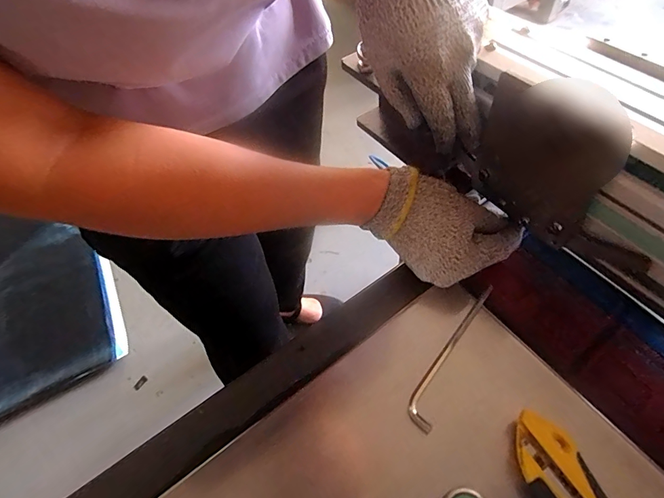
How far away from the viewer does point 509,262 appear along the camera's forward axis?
330 mm

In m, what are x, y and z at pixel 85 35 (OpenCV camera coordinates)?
(-0.116, -0.102, 0.190)

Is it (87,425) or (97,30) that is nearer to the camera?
(97,30)

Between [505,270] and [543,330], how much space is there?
0.06 m

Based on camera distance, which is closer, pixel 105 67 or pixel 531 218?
pixel 105 67

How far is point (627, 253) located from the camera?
26.2 cm

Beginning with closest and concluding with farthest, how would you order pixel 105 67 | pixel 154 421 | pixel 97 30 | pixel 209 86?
pixel 97 30, pixel 105 67, pixel 209 86, pixel 154 421

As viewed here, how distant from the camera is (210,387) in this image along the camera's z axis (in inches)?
43.09

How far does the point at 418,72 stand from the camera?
24.8 centimetres

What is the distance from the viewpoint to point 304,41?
0.39 m

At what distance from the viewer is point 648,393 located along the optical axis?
269 mm

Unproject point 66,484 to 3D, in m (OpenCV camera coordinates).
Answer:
(-0.567, 0.502, 0.967)

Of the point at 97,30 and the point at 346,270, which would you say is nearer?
the point at 97,30

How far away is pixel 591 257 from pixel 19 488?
1212 millimetres

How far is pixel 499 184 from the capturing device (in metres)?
0.32

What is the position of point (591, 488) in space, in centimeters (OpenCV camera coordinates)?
(14.5, 13.2, 22.3)

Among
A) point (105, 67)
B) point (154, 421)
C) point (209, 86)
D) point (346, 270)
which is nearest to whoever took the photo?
point (105, 67)

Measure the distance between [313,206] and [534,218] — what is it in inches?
7.01

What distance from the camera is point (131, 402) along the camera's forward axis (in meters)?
1.03

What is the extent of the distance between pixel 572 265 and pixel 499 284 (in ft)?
0.22

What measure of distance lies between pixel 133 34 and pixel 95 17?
22 millimetres

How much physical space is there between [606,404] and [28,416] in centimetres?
124.9

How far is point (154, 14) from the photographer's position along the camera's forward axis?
20.0 centimetres
